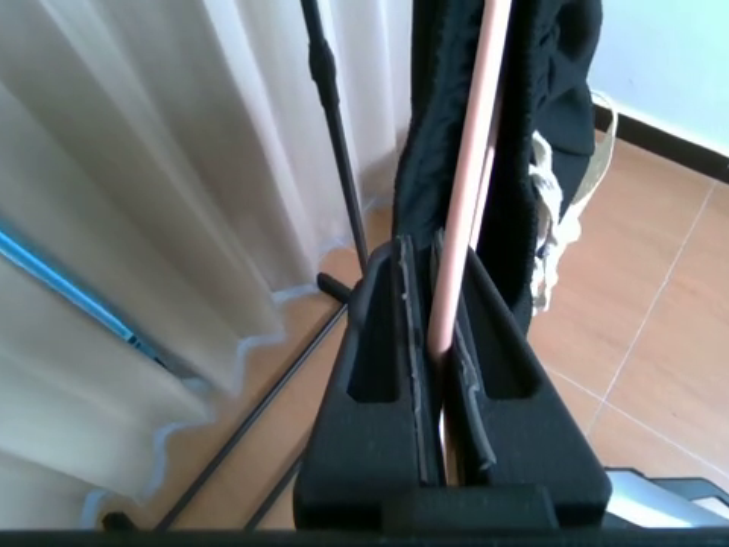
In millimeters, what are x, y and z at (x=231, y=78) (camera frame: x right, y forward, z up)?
(-208, 786, 307)

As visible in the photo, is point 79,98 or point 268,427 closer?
point 79,98

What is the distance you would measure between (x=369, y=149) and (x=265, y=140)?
1.115ft

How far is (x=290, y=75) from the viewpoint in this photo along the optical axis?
88.4 cm

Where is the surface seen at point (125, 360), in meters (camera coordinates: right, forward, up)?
(-0.442, 0.933, -0.162)

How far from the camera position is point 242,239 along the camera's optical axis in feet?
3.443

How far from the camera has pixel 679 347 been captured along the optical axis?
1.246 meters

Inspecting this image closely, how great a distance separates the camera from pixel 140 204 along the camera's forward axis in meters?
0.792

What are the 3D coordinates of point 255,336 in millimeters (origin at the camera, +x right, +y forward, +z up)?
(-284, 1315, -165)

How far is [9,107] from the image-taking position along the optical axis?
1.910ft

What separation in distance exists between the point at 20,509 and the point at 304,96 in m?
0.940

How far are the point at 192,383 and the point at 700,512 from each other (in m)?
1.067

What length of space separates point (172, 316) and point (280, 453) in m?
0.453

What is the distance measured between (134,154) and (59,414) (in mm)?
484

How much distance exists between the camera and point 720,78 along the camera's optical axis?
1.357 meters

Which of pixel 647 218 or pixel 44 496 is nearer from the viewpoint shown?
pixel 44 496

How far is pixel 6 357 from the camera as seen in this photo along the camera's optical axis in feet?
2.438

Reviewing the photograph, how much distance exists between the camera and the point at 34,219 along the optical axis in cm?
67.0

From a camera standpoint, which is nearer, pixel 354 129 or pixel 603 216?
pixel 354 129

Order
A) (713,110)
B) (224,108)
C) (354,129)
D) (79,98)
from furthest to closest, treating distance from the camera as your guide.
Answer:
(713,110) > (354,129) > (224,108) > (79,98)

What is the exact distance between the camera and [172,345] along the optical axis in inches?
40.32

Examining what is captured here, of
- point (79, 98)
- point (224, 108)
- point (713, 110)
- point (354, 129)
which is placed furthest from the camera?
point (713, 110)

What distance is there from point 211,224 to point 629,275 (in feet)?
3.694
